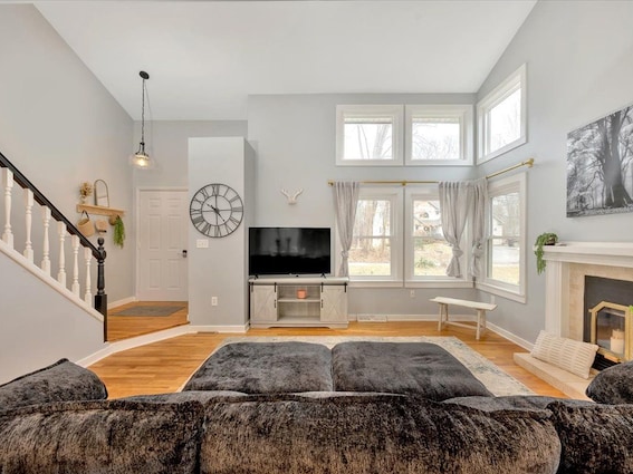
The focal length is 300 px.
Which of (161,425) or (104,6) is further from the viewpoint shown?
(104,6)

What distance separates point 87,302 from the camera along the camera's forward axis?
10.4 ft

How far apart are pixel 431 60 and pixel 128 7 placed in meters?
3.79

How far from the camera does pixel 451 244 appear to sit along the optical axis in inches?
177

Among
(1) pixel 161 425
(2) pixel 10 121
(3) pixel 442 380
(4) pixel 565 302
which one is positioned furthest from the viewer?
(2) pixel 10 121

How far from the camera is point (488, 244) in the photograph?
4319mm

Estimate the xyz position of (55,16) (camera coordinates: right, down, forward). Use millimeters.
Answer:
(-3221, -2728, 3687)

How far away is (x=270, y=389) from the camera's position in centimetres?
157

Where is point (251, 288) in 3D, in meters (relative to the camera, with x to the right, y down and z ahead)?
(-0.93, 0.74, 4.25)

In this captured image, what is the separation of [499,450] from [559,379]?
2554mm

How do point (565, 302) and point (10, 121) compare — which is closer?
point (565, 302)

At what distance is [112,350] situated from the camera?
11.0 feet

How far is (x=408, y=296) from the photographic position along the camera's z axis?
15.2ft

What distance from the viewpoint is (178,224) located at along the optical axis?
17.7 ft

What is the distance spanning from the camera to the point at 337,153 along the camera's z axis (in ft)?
15.3

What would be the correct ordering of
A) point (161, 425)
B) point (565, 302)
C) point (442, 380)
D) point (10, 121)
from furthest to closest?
1. point (10, 121)
2. point (565, 302)
3. point (442, 380)
4. point (161, 425)

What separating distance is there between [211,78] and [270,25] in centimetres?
132

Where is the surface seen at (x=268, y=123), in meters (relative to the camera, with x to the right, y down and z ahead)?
(-0.75, -1.79, 4.67)

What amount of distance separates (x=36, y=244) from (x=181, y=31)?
3.18m

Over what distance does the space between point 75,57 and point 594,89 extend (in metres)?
6.20

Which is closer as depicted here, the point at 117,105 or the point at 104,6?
the point at 104,6

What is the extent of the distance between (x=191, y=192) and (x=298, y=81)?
2271mm

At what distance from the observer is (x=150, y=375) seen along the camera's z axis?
280 centimetres
